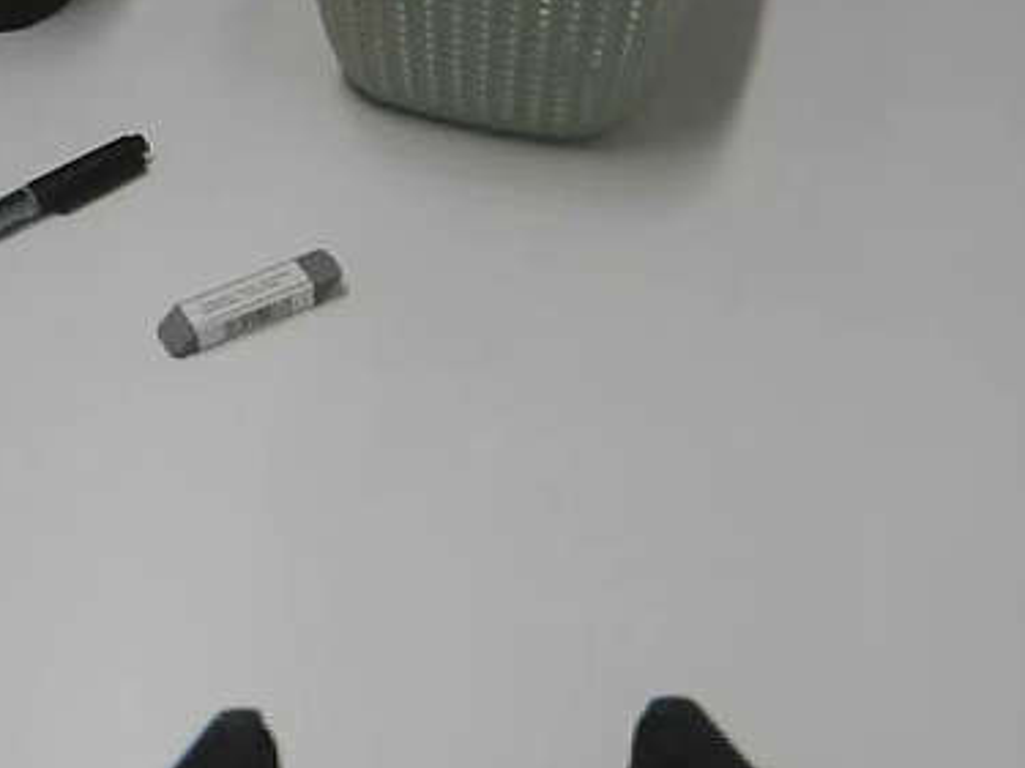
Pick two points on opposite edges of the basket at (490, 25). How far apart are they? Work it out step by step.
Physical size: about 12.8 cm
Edge pixels: (329, 31), (671, 31)
Size in the image = 671 - 329 = 342 px
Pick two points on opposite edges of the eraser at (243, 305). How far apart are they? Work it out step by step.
Physical size: about 6.6 cm
Edge pixels: (163, 338), (340, 267)
Size in the image = sqrt((340 - 163)^2 + (338 - 267)^2) = 191 px
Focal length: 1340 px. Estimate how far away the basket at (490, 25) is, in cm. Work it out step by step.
Distance = focal length * physical size / size in the image = 1340 * 12.8 / 342 = 50.2 cm
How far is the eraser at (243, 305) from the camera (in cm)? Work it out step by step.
Distance = focal length * physical size / size in the image = 1340 * 6.6 / 191 = 46.3 cm
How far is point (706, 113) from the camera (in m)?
0.543
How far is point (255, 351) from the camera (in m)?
0.453
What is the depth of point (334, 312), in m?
0.466
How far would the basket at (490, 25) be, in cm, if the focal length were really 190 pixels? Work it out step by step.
Distance = focal length * physical size / size in the image = 190 * 12.8 / 342 = 7.1 cm
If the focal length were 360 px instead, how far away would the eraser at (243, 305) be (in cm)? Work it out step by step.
Distance = focal length * physical size / size in the image = 360 * 6.6 / 191 = 12.4 cm
